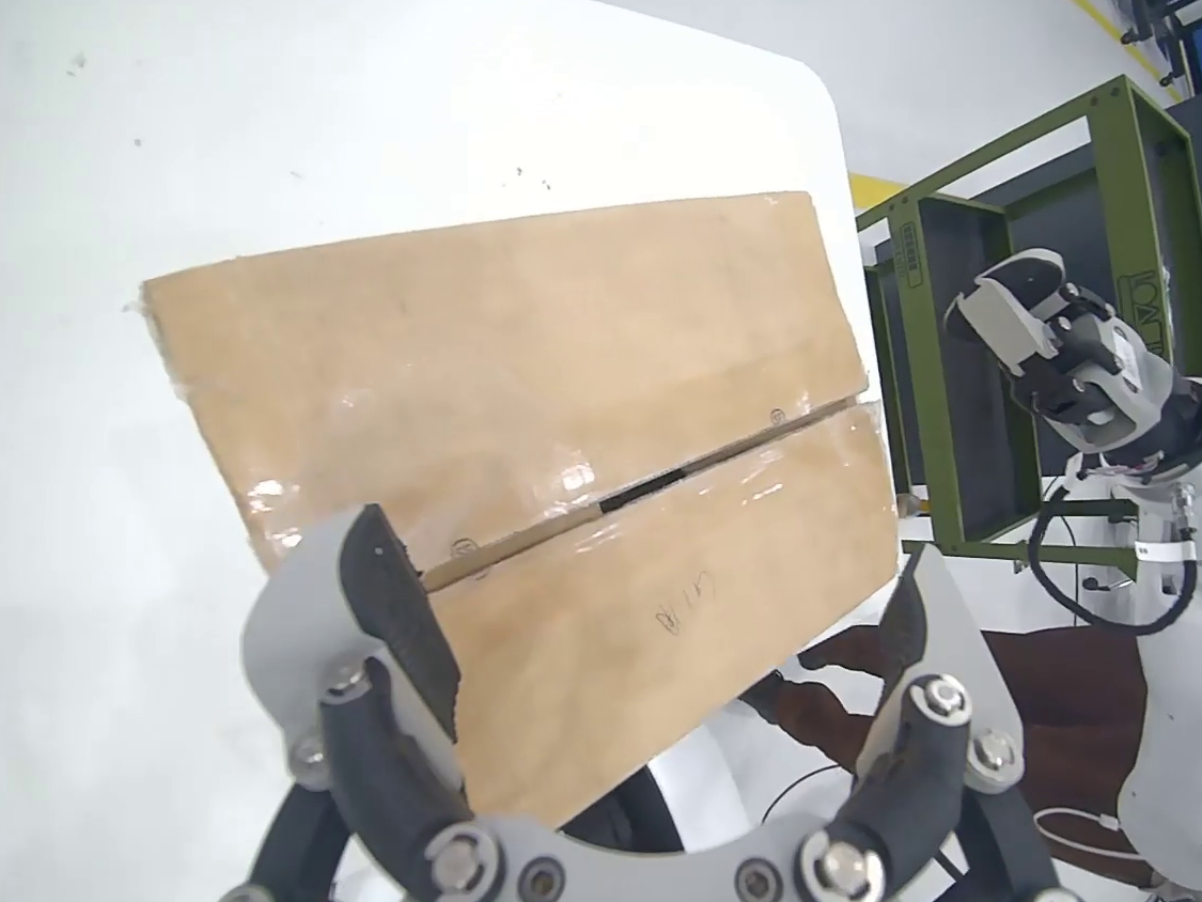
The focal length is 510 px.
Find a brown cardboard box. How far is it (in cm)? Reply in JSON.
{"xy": [489, 383], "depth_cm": 19.6}
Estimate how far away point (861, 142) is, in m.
1.521
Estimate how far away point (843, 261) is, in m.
0.543
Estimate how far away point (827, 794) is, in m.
1.447
